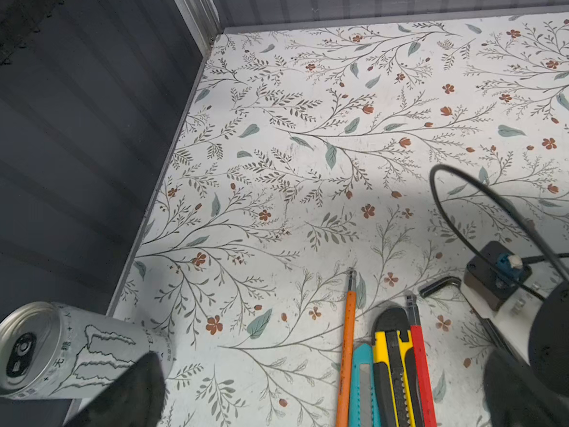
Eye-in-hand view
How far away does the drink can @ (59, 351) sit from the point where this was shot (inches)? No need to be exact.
10 inches
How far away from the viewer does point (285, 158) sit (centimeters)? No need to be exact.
44 centimeters
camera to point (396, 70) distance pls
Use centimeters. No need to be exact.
46 centimeters
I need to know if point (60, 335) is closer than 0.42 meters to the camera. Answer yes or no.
yes
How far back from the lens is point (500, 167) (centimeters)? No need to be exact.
36 centimeters
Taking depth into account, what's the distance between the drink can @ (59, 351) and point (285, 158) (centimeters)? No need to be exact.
29 centimeters
